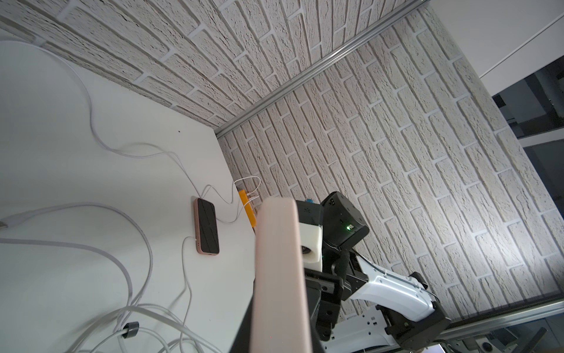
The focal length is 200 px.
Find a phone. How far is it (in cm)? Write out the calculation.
Location: (204, 209)
Edge pixels: (202, 199), (208, 254)
Apparent span = √((208 - 202)² + (254 - 199)²) = 55 px
Actual span ≈ 14.4 cm
Distance from the camera = focal length × actual span / apparent span = 200 × 14.4 / 55 = 52.4 cm
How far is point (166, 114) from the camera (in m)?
0.611
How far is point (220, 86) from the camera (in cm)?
65.1
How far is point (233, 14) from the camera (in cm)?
46.6
